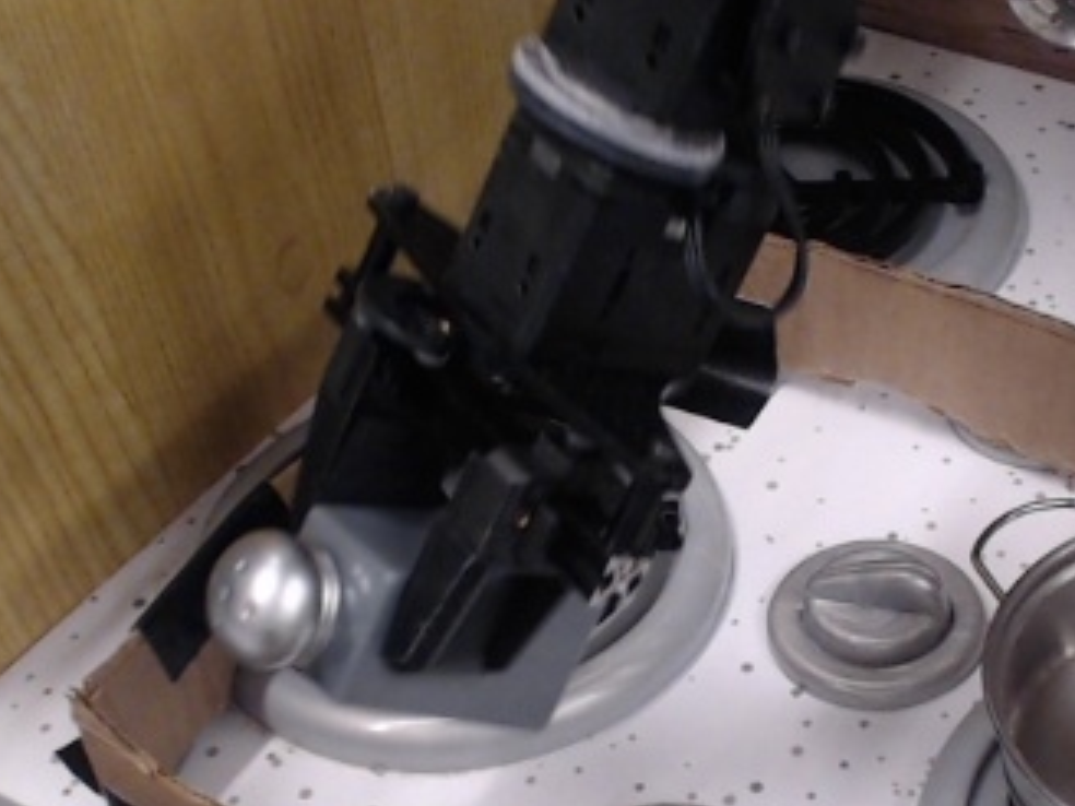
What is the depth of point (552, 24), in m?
0.338
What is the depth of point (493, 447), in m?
0.364
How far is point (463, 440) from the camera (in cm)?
37.0
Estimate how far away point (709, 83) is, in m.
0.339
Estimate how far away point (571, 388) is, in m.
0.348
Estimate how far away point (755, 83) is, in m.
0.335
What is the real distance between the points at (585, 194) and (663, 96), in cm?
2.1
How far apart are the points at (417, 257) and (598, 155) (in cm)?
5.4
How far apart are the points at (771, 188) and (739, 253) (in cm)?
1.4
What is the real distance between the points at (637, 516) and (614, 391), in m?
0.027
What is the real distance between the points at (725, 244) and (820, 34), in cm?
4.2
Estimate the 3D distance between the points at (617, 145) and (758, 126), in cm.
4.3
